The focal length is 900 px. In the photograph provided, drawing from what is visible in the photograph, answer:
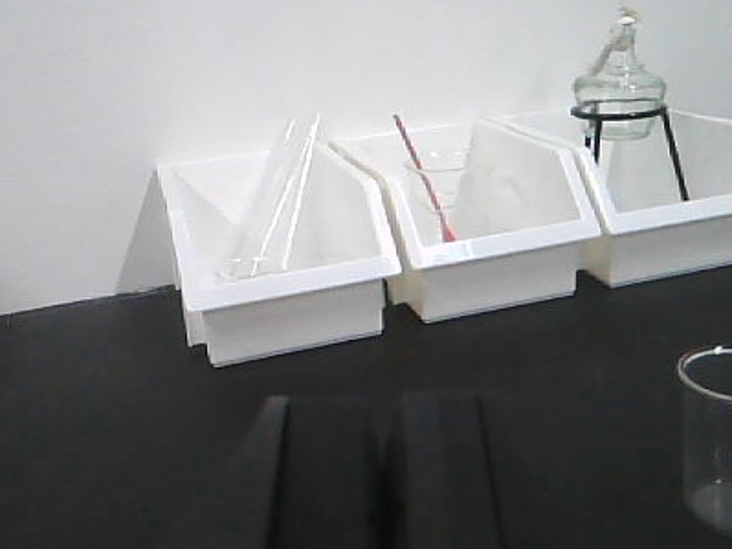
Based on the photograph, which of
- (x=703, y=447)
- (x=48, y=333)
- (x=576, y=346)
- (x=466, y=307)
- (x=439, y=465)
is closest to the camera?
(x=439, y=465)

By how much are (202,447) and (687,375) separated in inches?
11.09

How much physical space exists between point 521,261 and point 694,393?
28.3 cm

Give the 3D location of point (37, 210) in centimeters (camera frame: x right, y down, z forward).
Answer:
(-28.2, -5.6, 78.4)

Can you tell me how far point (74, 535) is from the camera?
47.6 centimetres

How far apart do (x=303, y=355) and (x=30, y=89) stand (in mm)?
331

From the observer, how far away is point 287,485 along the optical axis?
96mm

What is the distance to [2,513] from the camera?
1.647 feet

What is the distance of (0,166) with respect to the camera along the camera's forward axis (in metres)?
0.766

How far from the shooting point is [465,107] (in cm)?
86.6

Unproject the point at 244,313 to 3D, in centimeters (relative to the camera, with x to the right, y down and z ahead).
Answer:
(-8.5, 2.7, 63.7)

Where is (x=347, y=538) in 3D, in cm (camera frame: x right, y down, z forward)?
(-0.2, 2.5, 8.9)

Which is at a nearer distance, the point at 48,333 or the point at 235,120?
the point at 48,333

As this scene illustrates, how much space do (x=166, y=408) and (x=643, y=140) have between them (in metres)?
0.492

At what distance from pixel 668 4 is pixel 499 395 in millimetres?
519

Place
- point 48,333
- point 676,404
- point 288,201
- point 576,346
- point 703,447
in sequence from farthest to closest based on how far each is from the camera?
point 288,201
point 48,333
point 576,346
point 676,404
point 703,447

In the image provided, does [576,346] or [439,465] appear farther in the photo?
[576,346]

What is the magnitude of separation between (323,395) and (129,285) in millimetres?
302

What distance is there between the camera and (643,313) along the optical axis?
0.670 m

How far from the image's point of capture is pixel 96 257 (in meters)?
0.810

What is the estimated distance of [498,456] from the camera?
3.90 inches

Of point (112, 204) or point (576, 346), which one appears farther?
point (112, 204)

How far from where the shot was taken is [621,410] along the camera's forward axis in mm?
540
